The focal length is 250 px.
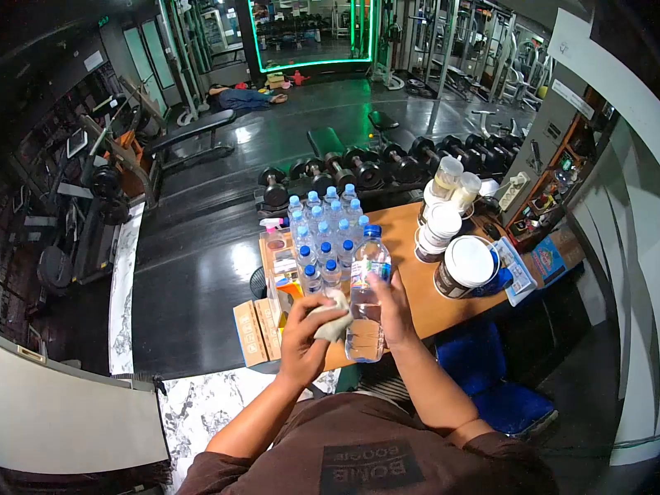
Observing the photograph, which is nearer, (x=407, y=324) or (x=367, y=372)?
(x=407, y=324)

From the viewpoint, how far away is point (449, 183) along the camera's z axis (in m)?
0.881

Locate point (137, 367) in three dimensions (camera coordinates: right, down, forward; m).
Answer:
(-1.493, 0.915, 1.369)

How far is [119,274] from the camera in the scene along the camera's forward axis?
1.817m

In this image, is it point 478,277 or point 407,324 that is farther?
point 478,277

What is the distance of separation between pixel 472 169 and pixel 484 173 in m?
0.152

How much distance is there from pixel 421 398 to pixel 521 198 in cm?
106.8

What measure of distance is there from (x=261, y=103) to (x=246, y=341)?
3.180m

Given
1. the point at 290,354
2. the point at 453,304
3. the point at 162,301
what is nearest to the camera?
the point at 290,354

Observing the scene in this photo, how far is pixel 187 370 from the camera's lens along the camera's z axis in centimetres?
142.5

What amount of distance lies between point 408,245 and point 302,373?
829mm

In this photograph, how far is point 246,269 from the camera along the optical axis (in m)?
1.938

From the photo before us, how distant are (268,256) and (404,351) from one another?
0.743m

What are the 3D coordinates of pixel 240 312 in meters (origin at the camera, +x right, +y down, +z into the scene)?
(-0.490, 0.353, 1.292)

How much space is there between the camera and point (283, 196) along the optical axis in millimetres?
1087

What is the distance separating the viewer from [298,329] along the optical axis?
0.341m

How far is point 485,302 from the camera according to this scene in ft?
3.041

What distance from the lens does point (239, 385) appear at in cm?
139.9

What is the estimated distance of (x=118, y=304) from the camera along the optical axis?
1634mm

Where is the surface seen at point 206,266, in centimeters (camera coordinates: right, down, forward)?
(-102.0, 14.5, 191.7)

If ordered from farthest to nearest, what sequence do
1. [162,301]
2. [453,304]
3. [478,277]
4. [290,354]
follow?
[162,301] → [453,304] → [478,277] → [290,354]

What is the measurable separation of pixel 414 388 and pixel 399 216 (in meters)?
0.858
